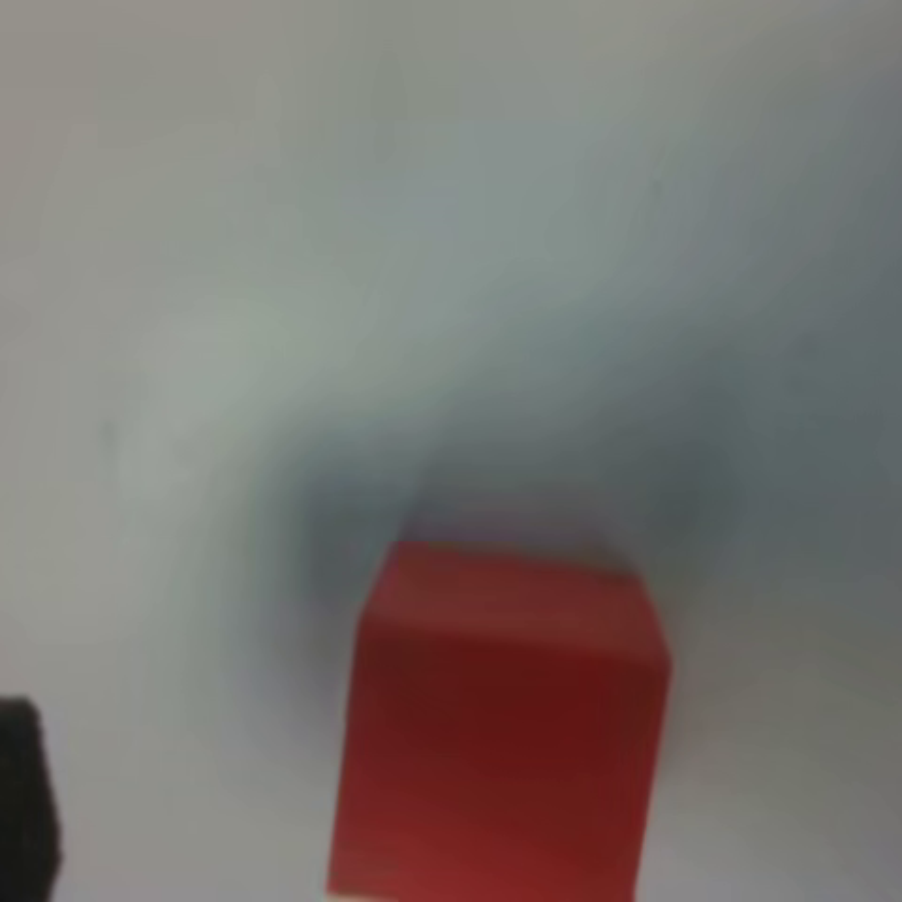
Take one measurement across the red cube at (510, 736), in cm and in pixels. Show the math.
True span ≈ 4.0 cm
Opposite edges: (346, 717), (655, 754)
Apparent span = sqrt((655 - 346)^2 + (754 - 717)^2) = 311 px
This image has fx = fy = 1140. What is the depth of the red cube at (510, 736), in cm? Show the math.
Distance from the camera = focal length * true span / apparent span = 1140 * 4.0 / 311 = 14.7 cm
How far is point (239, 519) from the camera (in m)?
0.184
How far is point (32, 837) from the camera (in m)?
0.116
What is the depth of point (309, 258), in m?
0.180
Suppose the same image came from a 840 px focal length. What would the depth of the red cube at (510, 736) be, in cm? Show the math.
Distance from the camera = focal length * true span / apparent span = 840 * 4.0 / 311 = 10.8 cm
